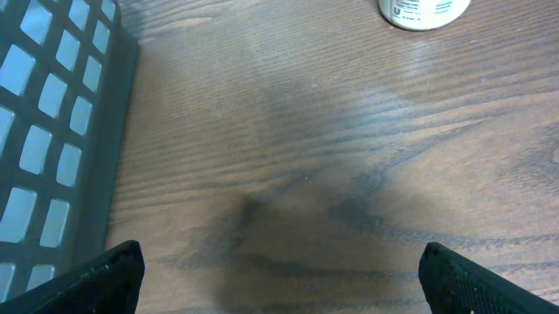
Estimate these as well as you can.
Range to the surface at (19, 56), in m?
0.153 m
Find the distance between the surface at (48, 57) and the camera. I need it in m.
0.169 m
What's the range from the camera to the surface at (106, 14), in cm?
22.6 cm
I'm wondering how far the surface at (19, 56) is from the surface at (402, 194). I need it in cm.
23.1 cm
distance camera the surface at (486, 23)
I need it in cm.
20.4 cm
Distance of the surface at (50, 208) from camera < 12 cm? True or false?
false
